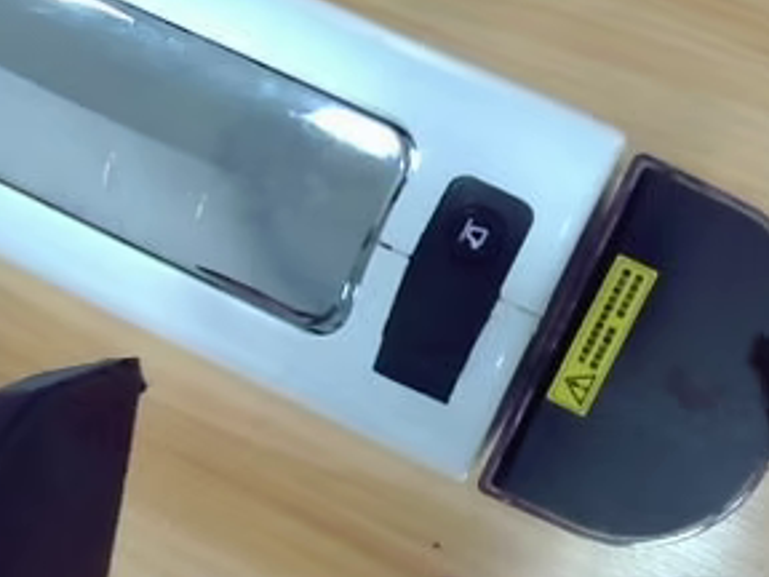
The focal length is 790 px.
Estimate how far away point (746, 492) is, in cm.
22.1
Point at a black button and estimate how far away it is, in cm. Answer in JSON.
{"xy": [449, 284], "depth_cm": 17.2}
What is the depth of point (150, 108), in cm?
18.0
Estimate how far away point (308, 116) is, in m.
0.175
